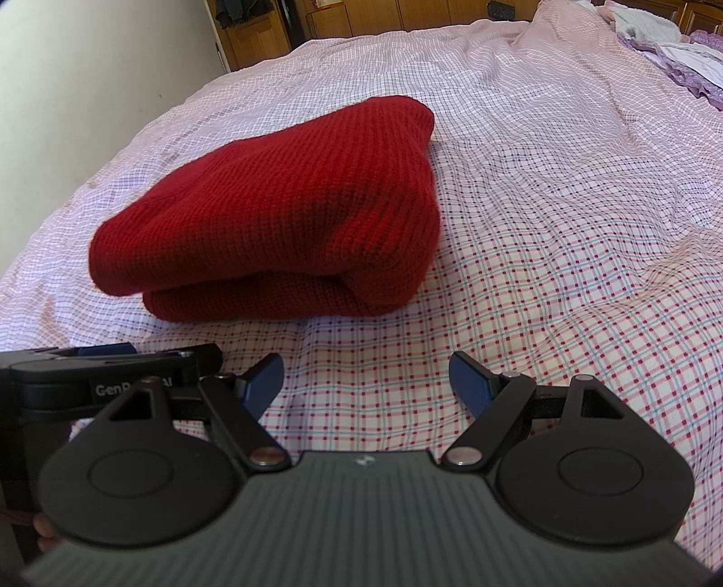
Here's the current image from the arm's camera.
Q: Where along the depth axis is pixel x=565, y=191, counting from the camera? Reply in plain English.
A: Approximately 0.186 meters.
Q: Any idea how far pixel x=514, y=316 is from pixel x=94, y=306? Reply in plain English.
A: Somewhere around 0.328 meters.
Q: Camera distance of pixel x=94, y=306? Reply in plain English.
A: The depth is 0.230 meters.
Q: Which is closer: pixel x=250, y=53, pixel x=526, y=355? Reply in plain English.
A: That's pixel x=526, y=355.
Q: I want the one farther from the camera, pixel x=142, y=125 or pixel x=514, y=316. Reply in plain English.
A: Probably pixel x=142, y=125.
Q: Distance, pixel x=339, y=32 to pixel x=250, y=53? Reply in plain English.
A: 0.898 meters or so.
